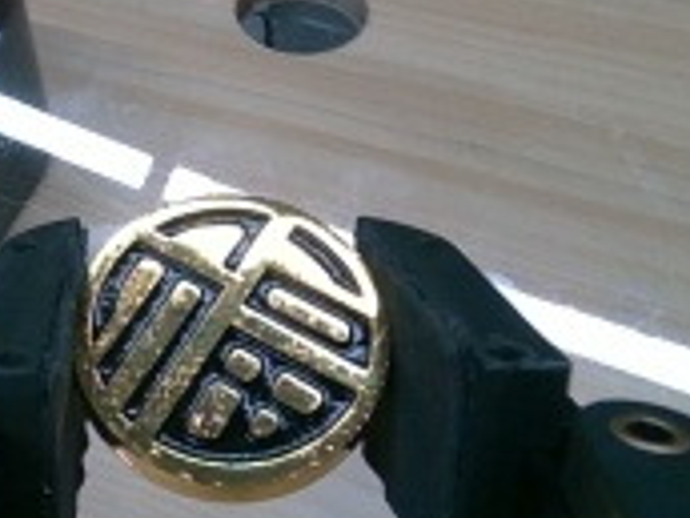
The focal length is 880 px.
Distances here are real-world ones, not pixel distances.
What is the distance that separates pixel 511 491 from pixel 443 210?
0.211 m

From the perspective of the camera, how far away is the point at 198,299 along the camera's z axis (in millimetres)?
92

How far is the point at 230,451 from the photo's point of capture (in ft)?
0.278

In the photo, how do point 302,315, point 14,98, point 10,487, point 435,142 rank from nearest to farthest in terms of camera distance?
point 10,487, point 302,315, point 14,98, point 435,142

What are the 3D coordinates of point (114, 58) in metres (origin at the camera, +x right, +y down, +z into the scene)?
(-0.084, -0.074, 0.310)

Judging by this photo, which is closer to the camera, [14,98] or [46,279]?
[46,279]

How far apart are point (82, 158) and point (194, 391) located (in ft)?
0.698

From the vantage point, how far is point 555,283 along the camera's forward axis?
27.5 centimetres

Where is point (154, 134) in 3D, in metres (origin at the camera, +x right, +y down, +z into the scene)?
(-0.065, -0.042, 0.291)

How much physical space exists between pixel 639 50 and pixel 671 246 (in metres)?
0.086

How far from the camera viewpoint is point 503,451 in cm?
7.7

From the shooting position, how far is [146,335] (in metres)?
0.089

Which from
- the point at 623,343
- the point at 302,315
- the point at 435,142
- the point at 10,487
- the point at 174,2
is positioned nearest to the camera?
the point at 10,487

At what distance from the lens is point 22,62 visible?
0.245 meters

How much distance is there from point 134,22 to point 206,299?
0.842 feet

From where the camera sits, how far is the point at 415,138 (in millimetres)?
302

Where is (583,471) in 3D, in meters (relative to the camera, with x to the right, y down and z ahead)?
(0.017, 0.016, 0.073)

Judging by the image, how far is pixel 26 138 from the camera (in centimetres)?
25.7

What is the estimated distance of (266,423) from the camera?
8.7cm

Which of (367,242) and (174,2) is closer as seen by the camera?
(367,242)

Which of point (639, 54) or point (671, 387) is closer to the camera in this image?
point (671, 387)

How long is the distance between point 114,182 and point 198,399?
20.4cm
